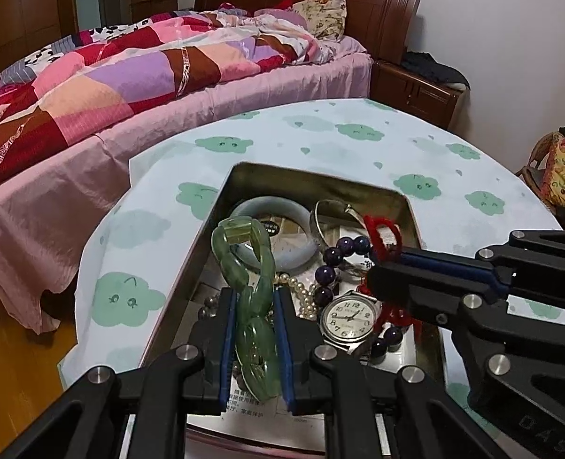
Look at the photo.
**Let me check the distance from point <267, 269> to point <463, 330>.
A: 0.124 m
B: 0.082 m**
B: 0.082 m

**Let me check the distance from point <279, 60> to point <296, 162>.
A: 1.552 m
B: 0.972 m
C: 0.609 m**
B: 0.972 m

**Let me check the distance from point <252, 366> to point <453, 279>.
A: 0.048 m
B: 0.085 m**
B: 0.085 m

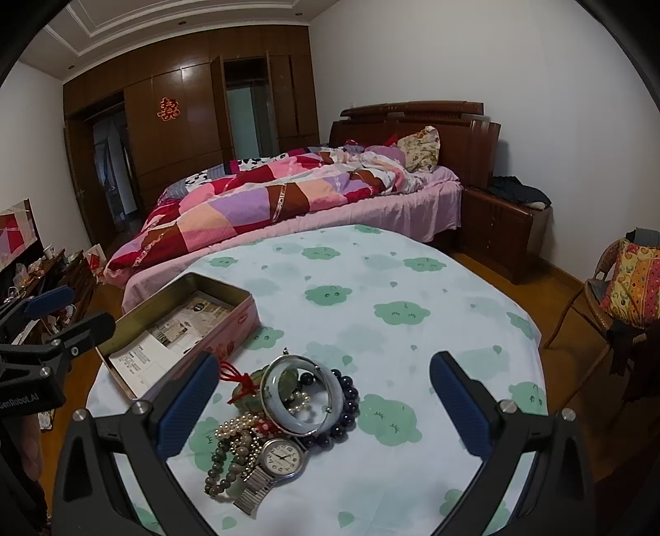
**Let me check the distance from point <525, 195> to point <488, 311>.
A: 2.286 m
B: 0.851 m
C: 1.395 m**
C: 1.395 m

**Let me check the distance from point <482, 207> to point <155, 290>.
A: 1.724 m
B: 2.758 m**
A: 1.724 m

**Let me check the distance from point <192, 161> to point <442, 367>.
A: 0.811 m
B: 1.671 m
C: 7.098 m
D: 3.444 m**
D: 3.444 m

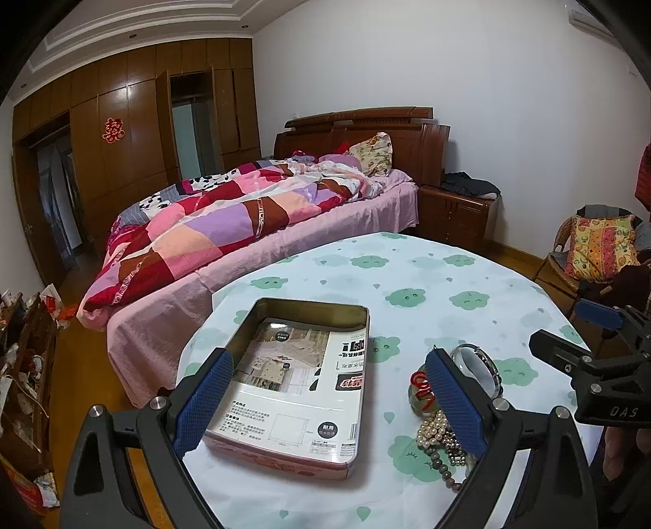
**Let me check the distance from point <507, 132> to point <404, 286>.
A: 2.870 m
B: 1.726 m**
B: 1.726 m

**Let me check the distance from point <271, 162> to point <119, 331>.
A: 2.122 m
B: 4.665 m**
A: 2.122 m

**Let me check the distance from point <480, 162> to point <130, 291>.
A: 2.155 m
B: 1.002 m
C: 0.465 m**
A: 2.155 m

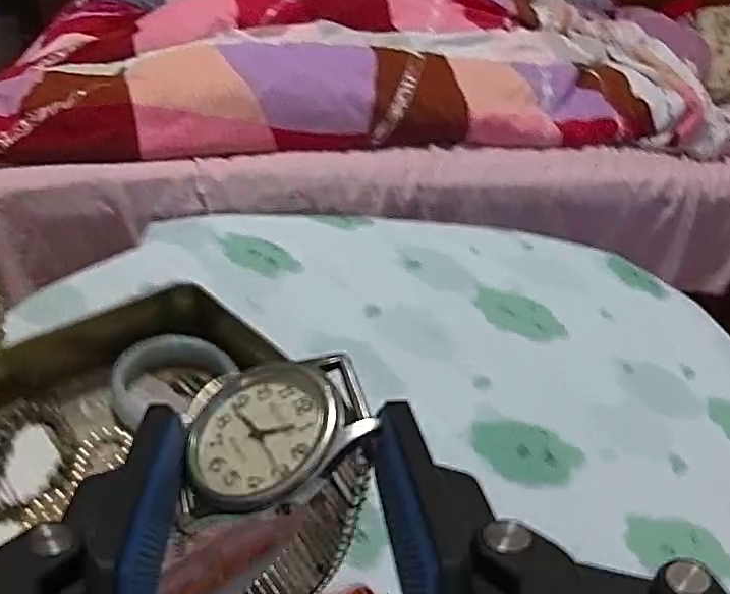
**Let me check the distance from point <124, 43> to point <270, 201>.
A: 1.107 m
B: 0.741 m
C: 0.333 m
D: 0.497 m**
D: 0.497 m

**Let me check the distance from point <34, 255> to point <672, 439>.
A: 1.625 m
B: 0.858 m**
B: 0.858 m

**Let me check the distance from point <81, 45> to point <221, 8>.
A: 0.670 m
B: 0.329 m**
B: 0.329 m

